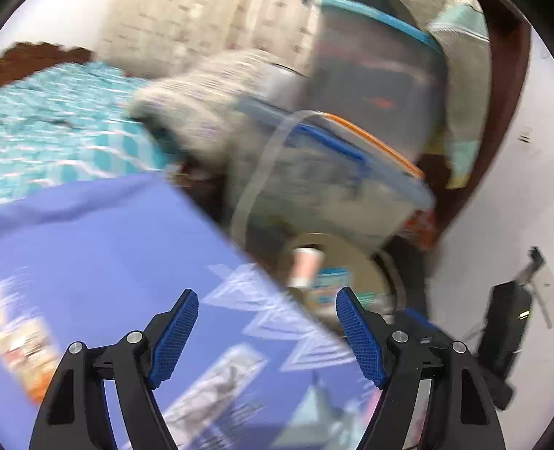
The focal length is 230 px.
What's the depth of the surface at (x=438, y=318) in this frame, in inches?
28.0 inches
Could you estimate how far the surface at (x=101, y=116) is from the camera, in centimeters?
51.6 centimeters
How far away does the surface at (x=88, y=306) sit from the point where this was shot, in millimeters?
173 millimeters
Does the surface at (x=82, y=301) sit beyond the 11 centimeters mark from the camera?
yes
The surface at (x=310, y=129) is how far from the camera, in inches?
14.1 inches
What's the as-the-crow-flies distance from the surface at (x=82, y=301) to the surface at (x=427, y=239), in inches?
52.8 inches
